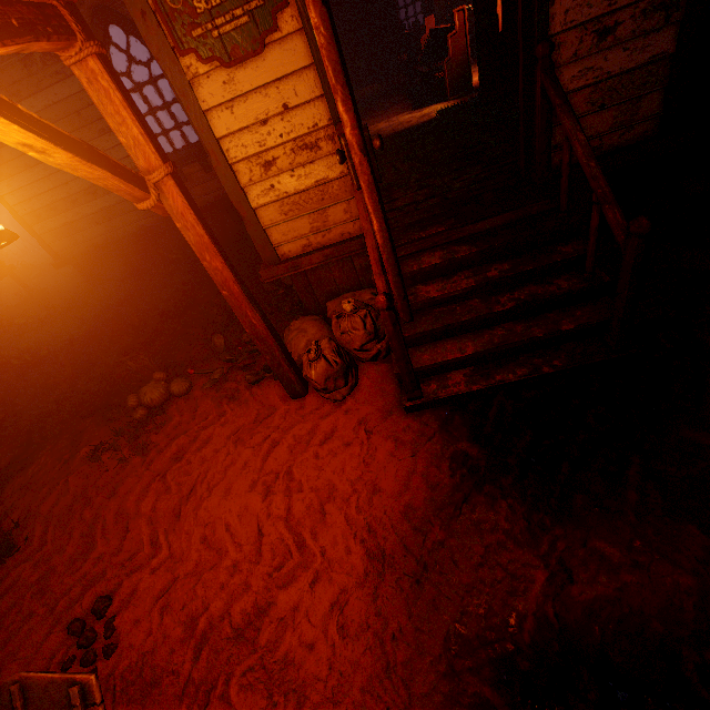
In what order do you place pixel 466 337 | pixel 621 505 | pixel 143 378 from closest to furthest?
pixel 621 505 → pixel 466 337 → pixel 143 378

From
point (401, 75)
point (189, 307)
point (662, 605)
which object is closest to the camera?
point (662, 605)

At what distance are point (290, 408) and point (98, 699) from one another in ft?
7.54

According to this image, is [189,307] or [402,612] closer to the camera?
[402,612]

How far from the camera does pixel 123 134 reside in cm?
214

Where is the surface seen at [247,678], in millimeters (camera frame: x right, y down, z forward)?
(-636, 1920, 2107)

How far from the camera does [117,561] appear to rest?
2969 millimetres

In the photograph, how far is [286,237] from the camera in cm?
376

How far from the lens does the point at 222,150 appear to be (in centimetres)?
321

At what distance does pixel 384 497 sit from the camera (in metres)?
2.63

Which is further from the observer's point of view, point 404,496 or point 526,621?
point 404,496

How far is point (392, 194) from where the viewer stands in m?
4.39

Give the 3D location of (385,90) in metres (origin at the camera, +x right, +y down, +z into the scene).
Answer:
(0.96, -8.33, 11.18)

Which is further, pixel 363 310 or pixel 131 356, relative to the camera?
pixel 131 356

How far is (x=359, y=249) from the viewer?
376 centimetres

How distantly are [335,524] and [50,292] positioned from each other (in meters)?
11.4

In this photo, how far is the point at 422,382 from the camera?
3160 millimetres

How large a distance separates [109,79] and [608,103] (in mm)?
3761

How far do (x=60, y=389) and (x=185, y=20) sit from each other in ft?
17.0

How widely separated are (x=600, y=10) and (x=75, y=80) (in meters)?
7.61

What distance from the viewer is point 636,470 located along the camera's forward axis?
7.26ft

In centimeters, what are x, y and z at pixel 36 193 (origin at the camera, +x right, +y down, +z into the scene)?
(-640, -324, 712)

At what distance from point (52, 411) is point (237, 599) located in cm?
460
